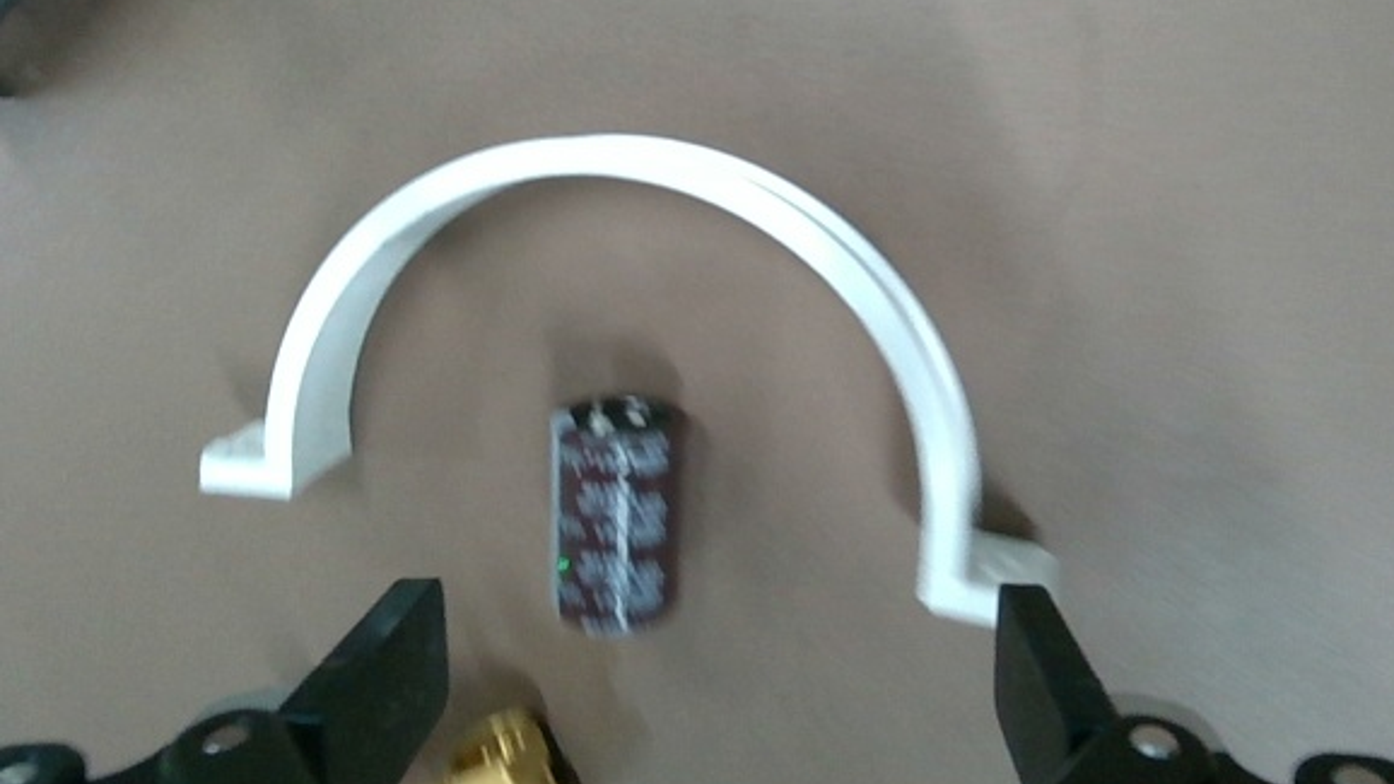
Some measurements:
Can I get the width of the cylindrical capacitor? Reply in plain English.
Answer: It measures about 26 mm.
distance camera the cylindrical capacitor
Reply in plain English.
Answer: The depth is 199 mm.
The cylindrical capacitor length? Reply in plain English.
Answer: Somewhere around 52 mm.
